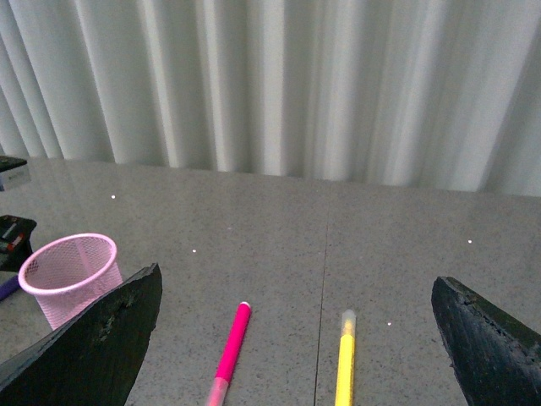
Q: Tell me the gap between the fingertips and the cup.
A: I estimate 36.7 cm.
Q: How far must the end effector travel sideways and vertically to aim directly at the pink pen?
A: It needs 5.1 cm left and 23.0 cm down.
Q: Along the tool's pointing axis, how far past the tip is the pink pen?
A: Still 15.7 cm.
